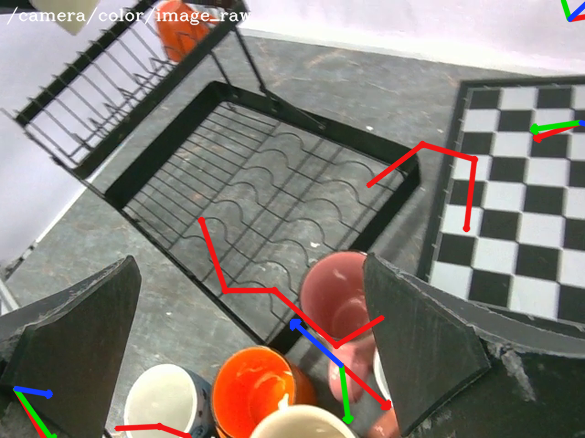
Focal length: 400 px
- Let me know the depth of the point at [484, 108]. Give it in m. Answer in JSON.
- {"result_m": 0.509}
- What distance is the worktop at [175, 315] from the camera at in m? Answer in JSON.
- {"result_m": 0.541}
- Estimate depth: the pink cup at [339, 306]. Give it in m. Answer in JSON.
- {"result_m": 0.452}
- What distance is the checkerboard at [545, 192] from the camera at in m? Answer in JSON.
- {"result_m": 0.432}
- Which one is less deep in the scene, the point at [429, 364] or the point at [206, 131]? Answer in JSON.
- {"result": "point at [429, 364]"}
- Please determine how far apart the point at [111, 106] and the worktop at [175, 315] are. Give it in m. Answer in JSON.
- {"result_m": 0.512}
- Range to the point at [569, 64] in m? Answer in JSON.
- {"result_m": 0.548}
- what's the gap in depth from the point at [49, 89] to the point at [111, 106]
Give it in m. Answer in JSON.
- {"result_m": 0.322}
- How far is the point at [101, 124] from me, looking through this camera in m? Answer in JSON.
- {"result_m": 0.815}
